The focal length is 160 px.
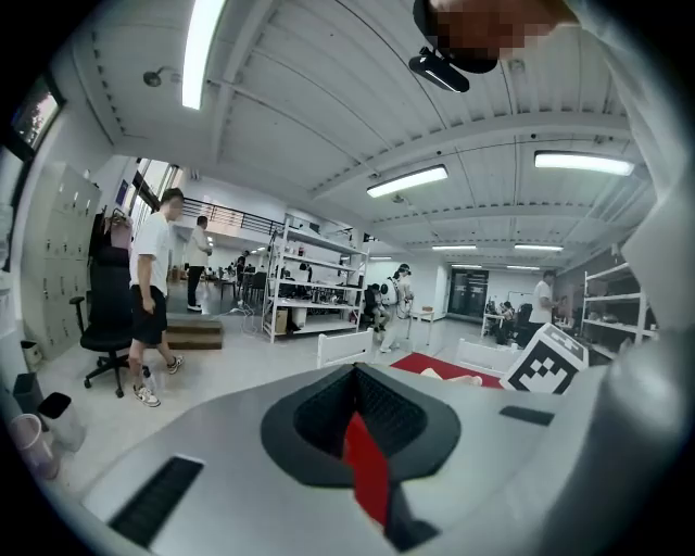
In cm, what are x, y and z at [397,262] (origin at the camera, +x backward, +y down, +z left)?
(-554.3, -67.7, -162.6)

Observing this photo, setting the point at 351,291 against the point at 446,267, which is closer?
the point at 351,291

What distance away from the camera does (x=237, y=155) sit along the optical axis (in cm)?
189.9

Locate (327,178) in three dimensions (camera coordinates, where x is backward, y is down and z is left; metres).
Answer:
(-2.578, -1.814, 0.419)

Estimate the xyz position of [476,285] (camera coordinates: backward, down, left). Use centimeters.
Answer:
(-490.3, 11.7, -436.0)

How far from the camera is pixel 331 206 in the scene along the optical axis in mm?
3486

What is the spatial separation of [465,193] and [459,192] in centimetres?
10.0

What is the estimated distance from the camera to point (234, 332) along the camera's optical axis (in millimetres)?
2330

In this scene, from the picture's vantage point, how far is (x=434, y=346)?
3141 millimetres

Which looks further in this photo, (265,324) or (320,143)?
(265,324)

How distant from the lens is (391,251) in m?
5.439

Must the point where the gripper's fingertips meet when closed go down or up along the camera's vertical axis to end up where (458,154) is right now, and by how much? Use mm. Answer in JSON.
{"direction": "up", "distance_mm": 1642}

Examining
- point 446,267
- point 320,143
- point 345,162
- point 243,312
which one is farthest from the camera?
point 446,267

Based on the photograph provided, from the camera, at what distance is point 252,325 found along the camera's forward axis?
2624mm

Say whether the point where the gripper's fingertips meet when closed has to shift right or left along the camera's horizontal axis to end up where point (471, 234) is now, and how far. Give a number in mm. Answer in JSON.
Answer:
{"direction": "right", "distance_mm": 3185}

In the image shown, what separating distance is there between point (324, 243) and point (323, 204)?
96.0 cm

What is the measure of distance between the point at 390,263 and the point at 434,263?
1.501m

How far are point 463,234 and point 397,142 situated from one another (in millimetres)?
3339

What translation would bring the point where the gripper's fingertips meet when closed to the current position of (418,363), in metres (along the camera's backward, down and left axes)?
(-0.564, 0.321, -0.301)

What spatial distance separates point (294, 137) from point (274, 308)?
7.925ft

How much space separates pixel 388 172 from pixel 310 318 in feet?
10.138

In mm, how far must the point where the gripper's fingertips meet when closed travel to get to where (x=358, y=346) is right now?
786

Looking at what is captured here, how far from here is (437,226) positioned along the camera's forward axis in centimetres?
378.7

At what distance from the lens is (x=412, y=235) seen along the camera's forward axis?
15.481 feet

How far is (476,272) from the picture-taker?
4.914 m

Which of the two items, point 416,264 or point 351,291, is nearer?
point 351,291

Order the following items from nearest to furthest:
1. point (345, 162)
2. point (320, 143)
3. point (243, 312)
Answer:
point (320, 143) < point (345, 162) < point (243, 312)
